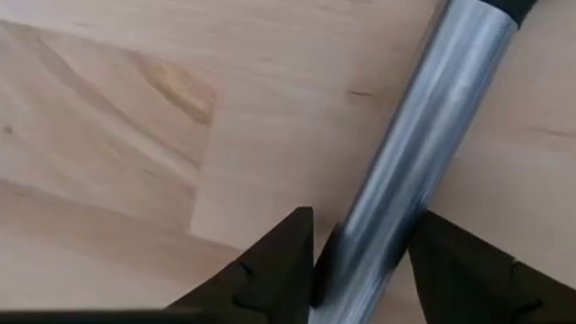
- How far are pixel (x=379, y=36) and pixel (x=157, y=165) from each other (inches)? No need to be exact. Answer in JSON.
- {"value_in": 2}
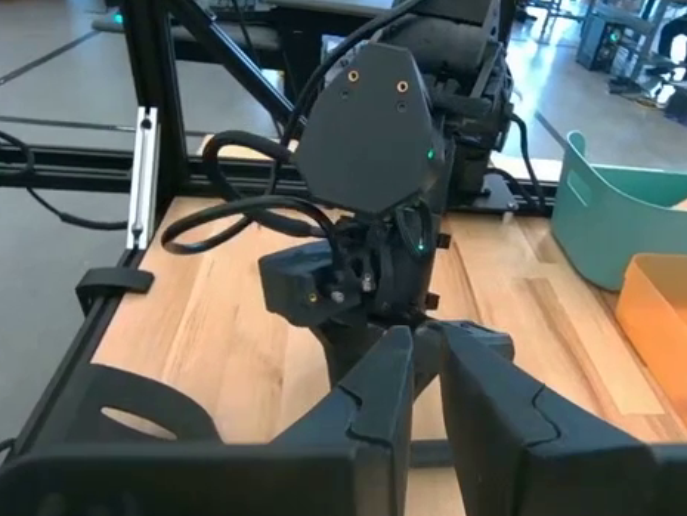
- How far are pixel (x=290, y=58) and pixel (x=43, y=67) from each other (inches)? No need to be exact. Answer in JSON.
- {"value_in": 125}
